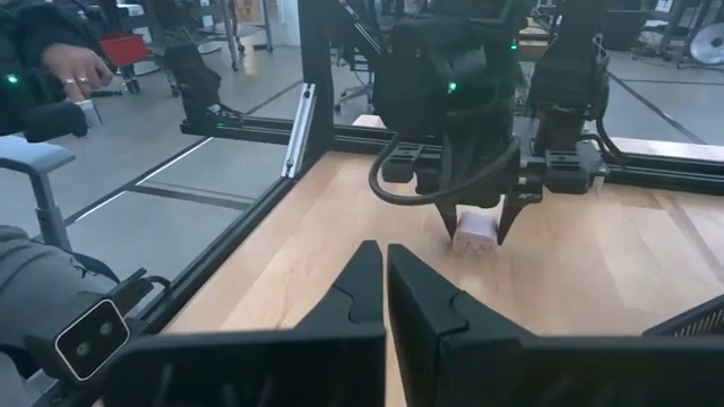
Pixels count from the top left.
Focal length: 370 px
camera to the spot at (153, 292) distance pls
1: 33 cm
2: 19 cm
1
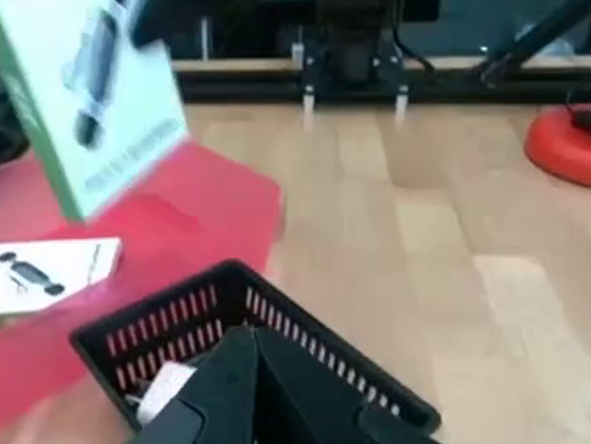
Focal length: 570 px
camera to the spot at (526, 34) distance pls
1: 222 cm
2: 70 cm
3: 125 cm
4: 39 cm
2
